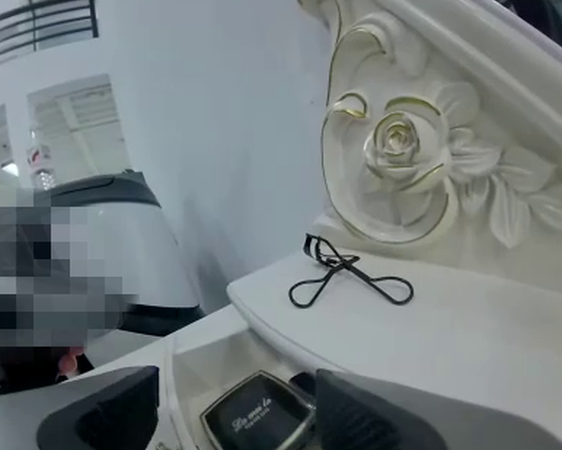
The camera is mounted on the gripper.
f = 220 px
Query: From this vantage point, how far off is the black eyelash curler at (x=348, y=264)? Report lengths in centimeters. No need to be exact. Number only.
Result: 18
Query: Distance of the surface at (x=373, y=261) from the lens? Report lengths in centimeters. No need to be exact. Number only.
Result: 20
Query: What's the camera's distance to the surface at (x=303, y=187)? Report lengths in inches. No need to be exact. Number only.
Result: 12
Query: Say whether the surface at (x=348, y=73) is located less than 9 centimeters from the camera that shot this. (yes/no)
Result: No.
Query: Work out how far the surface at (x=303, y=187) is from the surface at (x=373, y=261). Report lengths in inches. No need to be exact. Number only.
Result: 6
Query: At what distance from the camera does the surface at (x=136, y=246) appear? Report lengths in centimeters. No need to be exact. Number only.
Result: 41
